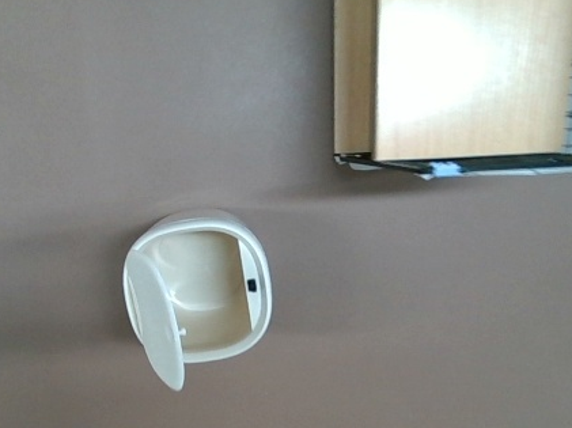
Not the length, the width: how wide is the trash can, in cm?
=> 14 centimeters or so.
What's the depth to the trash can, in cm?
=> The trash can sits about 57 centimeters away.
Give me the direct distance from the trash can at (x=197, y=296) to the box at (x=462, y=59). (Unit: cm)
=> approx 33 centimeters
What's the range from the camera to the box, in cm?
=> That's 41 centimeters.
